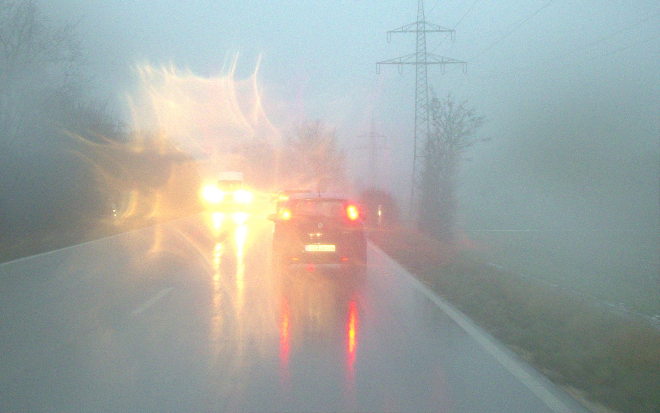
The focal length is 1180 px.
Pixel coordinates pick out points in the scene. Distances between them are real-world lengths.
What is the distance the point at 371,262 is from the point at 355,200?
107 cm

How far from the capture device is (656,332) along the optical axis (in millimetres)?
11721

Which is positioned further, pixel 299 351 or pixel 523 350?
pixel 299 351

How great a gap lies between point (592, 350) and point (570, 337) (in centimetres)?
98

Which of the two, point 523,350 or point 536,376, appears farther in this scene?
point 523,350

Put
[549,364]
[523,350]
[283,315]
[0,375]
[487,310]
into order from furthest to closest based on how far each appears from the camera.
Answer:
[283,315] → [487,310] → [523,350] → [549,364] → [0,375]

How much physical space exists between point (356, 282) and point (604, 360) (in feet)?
31.6

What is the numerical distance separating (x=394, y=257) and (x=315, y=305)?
5.01 ft

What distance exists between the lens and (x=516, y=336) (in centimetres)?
1223

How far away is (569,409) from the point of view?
8.33 metres

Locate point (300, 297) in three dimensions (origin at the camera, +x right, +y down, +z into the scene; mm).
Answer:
(-454, 1572, 19586)

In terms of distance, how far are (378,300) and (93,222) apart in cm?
3818

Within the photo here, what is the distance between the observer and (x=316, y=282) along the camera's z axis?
19583mm

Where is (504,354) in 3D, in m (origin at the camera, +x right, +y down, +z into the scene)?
(1.65, 1.41, 10.97)

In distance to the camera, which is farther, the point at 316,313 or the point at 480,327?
the point at 316,313

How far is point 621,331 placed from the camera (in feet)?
40.9

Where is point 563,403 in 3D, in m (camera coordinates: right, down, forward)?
(1.69, 1.44, 8.47)

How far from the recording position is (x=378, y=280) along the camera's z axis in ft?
63.8

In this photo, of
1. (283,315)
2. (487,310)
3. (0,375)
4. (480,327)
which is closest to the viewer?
(0,375)

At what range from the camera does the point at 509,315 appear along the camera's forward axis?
13861 mm

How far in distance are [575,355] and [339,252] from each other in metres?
9.13

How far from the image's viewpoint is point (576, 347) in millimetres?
11280

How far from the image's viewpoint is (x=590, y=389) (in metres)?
9.09
